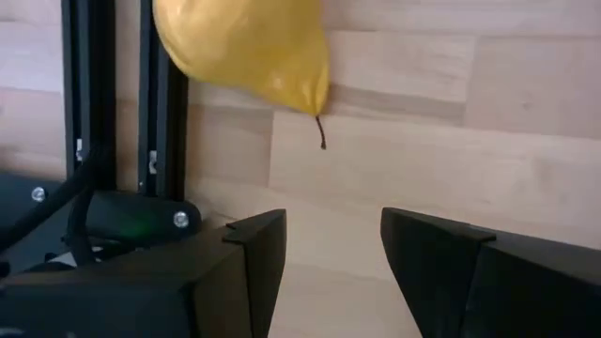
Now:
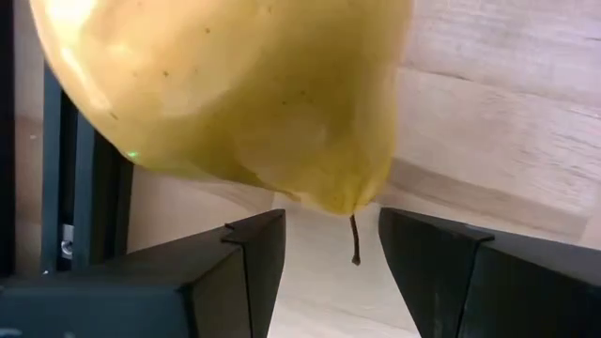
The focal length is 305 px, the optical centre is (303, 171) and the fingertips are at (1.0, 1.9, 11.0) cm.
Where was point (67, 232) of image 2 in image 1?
[152, 155]
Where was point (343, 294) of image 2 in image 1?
[324, 182]
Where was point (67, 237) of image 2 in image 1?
[153, 158]
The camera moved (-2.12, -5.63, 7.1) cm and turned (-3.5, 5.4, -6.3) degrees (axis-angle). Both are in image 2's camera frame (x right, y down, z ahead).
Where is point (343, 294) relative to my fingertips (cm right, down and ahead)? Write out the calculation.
Same point in image 1: (324, 182)
Lens distortion: small
Corrected for the turn = (324, 182) rotated by (3.5, -5.4, 6.3) degrees = (295, 164)
Disparity in y = 164 - 294 = -130 px
Pixels from centre = 164 - 171 = -7 px
Depth = (focal length · move down - pixels from centre · move ahead) / disparity = (305 · (-5.63) - (-7) · 7.1) / (-130) = (-1717.15 - (-49.7)) / (-130) = -1667.45 / (-130) = 12.8 cm
Right of the camera = (x - centre x) · depth / focal length = (343 - 303) · 12.8 / 305 = 1.7 cm
Down from the camera = (y - centre y) · depth / focal length = (294 - 171) · 12.8 / 305 = 5.2 cm
Offset = (right, down, depth) - fingertips = (1.7, 5.2, 12.8) - (1.0, 1.9, 11.0) = (0.7, 3.3, 1.8) cm
Is that point where the fingertips would close? no
